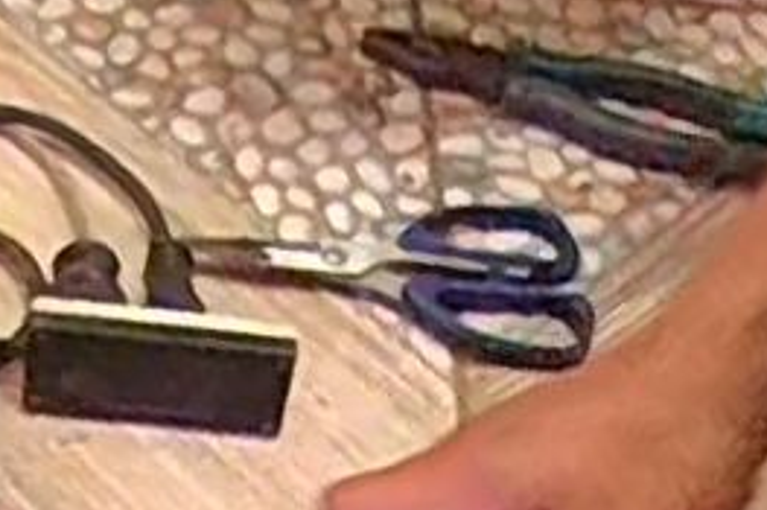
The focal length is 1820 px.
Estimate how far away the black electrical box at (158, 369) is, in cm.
68.9
